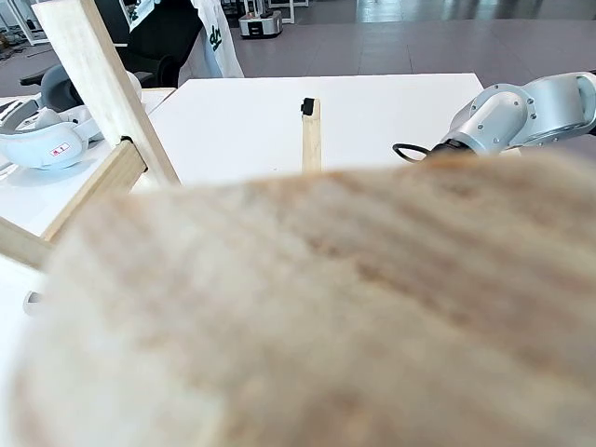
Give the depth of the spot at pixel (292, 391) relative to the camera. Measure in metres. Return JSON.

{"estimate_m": 0.089}

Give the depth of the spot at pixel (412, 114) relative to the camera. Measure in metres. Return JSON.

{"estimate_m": 0.516}

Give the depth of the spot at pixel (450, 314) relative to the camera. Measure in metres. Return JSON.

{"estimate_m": 0.114}

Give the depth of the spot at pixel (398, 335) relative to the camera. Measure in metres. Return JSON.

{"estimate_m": 0.105}

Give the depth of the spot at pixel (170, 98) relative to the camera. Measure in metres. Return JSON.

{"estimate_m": 0.656}

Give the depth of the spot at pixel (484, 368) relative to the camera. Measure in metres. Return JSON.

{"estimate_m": 0.100}

